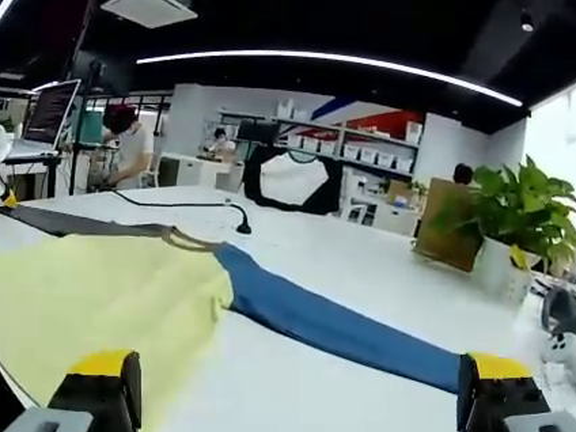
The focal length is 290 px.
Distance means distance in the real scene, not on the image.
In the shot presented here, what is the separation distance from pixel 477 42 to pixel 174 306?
353.1cm

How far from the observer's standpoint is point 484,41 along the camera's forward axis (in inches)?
82.77

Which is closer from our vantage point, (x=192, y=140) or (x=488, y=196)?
(x=488, y=196)

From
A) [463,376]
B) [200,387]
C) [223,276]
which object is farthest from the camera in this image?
[223,276]

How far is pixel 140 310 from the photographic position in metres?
0.28

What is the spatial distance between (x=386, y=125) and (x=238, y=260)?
514.8 centimetres

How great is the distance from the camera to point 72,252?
0.36m

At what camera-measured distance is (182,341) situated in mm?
248

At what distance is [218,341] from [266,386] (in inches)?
3.01

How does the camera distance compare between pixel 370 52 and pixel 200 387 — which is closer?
pixel 200 387

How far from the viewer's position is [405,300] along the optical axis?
1.504ft

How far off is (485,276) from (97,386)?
0.78 metres

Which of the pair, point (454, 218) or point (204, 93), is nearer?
point (454, 218)

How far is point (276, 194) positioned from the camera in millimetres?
1312

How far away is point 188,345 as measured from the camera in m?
0.24

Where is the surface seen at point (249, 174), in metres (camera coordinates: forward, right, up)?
(1.360, -0.186, 0.199)

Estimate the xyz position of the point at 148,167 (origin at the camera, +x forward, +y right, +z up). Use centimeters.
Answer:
(230.6, -123.5, 43.4)

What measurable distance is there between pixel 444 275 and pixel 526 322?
0.28 meters

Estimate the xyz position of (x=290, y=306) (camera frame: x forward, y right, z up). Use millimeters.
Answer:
(368, 2, -120)

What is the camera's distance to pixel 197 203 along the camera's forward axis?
37.38 inches

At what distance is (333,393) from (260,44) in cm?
472.4

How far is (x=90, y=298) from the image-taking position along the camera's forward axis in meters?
0.27

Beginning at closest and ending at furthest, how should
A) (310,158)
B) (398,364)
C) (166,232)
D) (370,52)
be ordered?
(398,364) < (166,232) < (310,158) < (370,52)
